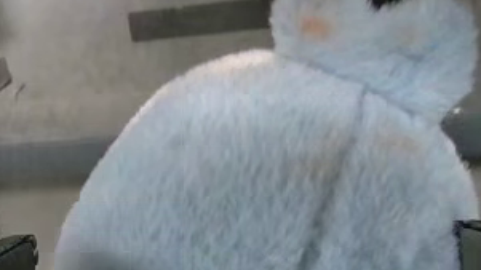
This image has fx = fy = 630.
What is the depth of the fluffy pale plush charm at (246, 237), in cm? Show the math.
Actual size ≈ 6.5 cm
Edge pixels: (63, 230), (455, 245)
Size in the image = √((455 - 63)² + (245 - 230)²) = 392 px
Depth = focal length · actual size / size in the image = 630 · 6.5 / 392 = 10.4 cm
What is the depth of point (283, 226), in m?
0.096
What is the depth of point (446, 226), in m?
0.102
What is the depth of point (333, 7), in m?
0.106
